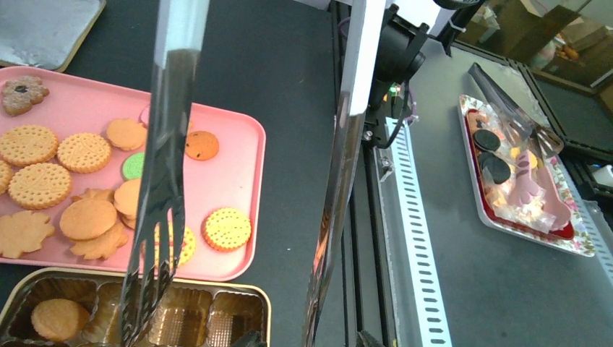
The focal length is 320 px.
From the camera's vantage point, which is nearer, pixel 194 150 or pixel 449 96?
pixel 194 150

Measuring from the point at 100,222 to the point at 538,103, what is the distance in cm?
91.7

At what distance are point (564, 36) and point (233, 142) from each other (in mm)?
3710

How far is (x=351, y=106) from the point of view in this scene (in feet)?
0.229

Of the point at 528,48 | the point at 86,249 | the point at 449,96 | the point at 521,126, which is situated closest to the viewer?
the point at 86,249

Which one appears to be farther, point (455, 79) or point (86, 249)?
point (455, 79)

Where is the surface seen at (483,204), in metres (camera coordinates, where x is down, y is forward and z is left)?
(0.042, 0.468, -0.262)

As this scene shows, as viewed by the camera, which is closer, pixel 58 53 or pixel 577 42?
pixel 58 53

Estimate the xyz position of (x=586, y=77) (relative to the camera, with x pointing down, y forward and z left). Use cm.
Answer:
(-97.0, 307.2, -274.0)

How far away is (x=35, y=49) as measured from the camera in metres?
0.381

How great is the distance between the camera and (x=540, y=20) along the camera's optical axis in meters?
2.523

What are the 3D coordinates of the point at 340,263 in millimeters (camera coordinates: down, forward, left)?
(102, 365, -37)

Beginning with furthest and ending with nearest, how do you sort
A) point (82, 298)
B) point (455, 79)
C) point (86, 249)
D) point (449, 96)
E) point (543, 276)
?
point (455, 79) > point (449, 96) > point (543, 276) > point (86, 249) > point (82, 298)

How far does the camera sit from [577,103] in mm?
2895

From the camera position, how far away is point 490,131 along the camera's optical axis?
0.551 m

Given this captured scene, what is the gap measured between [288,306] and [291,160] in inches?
7.26

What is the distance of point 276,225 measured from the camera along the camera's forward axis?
36.4cm

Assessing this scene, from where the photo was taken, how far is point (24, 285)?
0.217 m

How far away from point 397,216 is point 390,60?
0.687 feet

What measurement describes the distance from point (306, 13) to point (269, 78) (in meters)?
0.235

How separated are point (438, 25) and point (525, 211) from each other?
1.638 ft

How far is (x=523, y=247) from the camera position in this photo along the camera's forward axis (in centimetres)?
47.0

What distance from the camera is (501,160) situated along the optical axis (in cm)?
49.9
